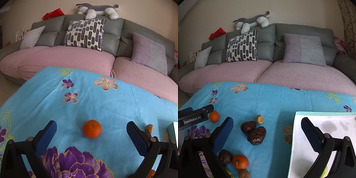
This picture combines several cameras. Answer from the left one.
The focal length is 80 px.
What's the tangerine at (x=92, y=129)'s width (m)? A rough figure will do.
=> 0.04 m
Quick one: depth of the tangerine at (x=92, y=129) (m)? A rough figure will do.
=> 0.15 m
